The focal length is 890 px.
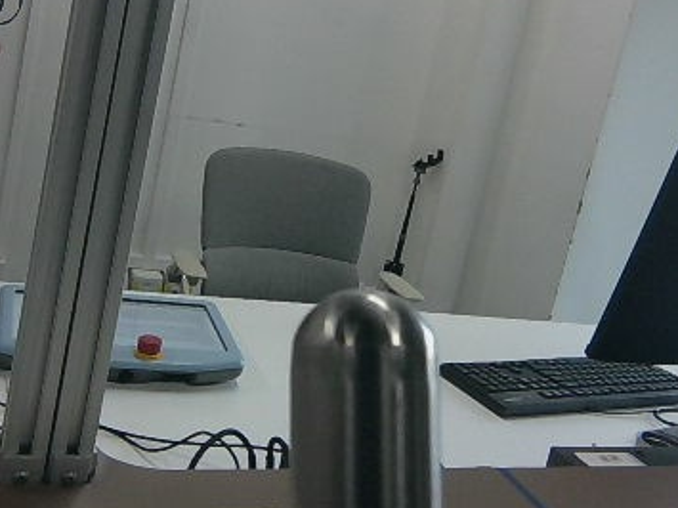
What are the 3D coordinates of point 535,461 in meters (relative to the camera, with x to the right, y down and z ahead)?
(0.236, 0.248, 1.105)

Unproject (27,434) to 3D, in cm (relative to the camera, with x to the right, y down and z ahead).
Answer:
(-21.2, 12.3, 61.0)

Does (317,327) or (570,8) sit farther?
(570,8)

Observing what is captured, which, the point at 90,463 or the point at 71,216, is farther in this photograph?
the point at 90,463

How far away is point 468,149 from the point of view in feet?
8.863

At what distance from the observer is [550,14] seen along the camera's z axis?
8.229 ft

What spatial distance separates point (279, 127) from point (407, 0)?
574mm

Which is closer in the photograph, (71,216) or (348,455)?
(348,455)

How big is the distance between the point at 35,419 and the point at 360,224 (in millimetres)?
1733

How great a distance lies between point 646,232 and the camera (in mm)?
1020

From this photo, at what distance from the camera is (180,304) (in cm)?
127.1

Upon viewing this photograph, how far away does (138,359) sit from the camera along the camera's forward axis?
1.061 m

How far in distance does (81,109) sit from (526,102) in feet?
7.205

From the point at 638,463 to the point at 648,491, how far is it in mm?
157

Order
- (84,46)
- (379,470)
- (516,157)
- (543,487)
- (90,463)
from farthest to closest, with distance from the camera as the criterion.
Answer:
1. (516,157)
2. (543,487)
3. (90,463)
4. (84,46)
5. (379,470)

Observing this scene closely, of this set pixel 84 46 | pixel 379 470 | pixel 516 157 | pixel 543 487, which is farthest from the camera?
pixel 516 157

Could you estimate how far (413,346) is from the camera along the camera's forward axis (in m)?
0.133

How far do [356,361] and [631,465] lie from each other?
935 millimetres

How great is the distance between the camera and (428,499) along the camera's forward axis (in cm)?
13.1

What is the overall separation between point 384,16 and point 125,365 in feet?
6.474

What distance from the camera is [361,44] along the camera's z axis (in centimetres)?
276.6

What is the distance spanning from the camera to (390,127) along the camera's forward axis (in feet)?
9.531

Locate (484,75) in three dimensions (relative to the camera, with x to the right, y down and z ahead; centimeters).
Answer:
(43.2, -53.2, 263.1)
